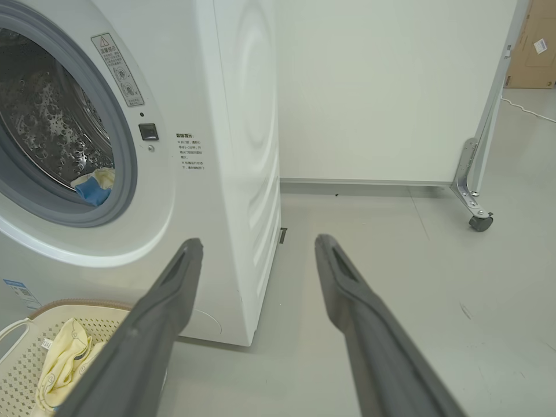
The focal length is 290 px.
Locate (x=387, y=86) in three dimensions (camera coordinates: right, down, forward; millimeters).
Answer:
(318, -356, 854)

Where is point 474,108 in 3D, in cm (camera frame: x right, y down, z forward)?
(58.2, -29.7, 87.8)

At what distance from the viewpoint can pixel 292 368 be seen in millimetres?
572

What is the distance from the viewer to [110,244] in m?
0.494

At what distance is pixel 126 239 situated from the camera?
1.572 ft

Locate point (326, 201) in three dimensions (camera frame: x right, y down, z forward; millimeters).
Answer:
(174, -25, 1065)

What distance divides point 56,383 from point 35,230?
0.950 feet

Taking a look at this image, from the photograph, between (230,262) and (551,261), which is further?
(551,261)

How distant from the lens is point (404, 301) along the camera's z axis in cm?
69.8

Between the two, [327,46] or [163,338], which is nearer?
[163,338]

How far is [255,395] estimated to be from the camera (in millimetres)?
531

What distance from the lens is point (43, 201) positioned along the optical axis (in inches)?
18.86

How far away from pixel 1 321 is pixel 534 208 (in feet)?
5.295

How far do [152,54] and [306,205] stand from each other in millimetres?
807

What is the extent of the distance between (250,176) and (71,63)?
0.286 metres

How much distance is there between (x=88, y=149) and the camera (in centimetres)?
54.8

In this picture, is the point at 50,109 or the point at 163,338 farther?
the point at 50,109

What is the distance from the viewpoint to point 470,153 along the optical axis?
95.0 centimetres

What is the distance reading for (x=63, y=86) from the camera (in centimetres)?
53.7

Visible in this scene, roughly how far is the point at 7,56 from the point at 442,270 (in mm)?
1043

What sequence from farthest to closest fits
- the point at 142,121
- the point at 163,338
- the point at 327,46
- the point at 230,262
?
the point at 327,46 → the point at 230,262 → the point at 142,121 → the point at 163,338

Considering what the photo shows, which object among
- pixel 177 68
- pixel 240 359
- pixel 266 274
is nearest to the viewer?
pixel 177 68

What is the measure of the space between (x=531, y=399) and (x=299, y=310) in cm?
44.5
